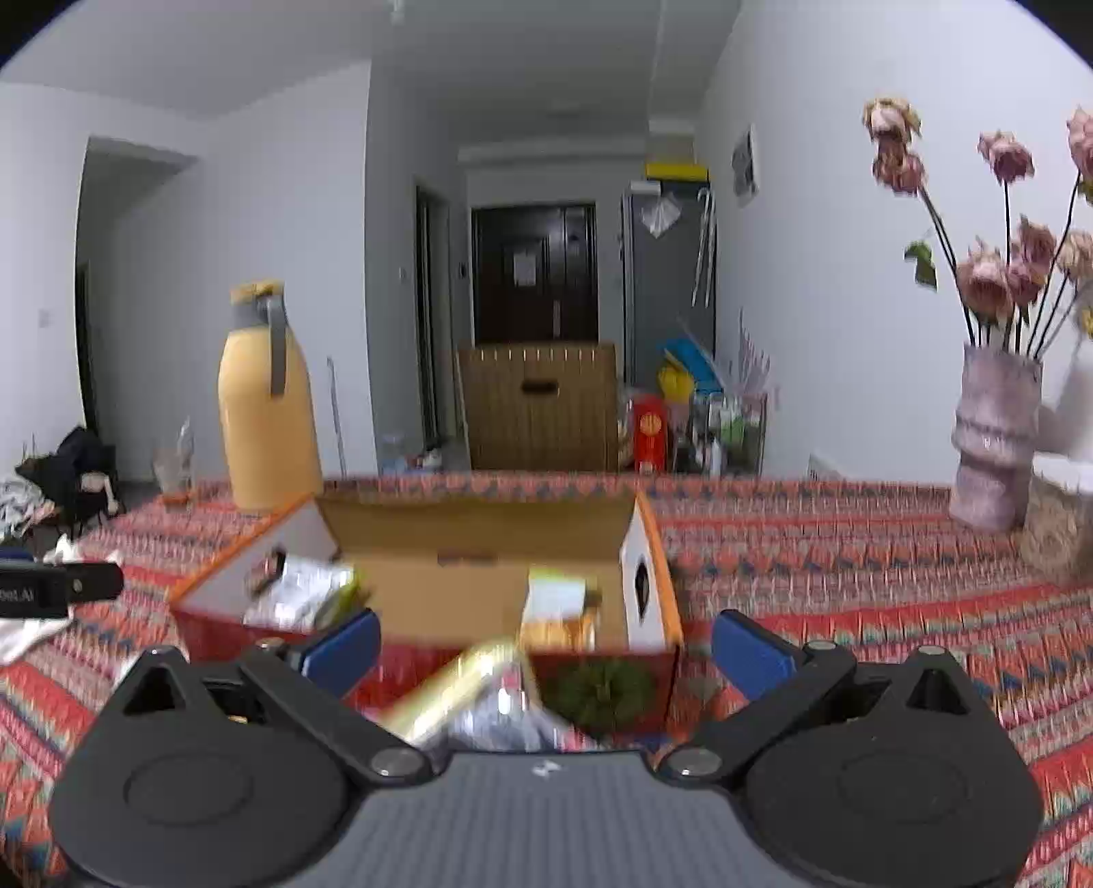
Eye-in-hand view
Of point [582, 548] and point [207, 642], point [582, 548] is lower.
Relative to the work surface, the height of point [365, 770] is 0.175 m.
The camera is 0.225 m above the work surface.
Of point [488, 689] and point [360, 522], point [488, 689] is higher.
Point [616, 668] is 0.059 m above the work surface.
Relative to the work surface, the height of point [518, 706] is 0.075 m.
